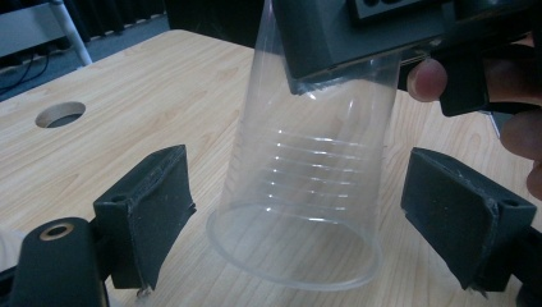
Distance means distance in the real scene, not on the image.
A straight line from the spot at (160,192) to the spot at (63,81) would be 375 mm long.
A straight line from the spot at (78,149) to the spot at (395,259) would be 294 mm long.
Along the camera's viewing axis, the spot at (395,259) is 186 mm out.
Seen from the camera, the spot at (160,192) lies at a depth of 92 mm.
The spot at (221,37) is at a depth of 1405 mm.
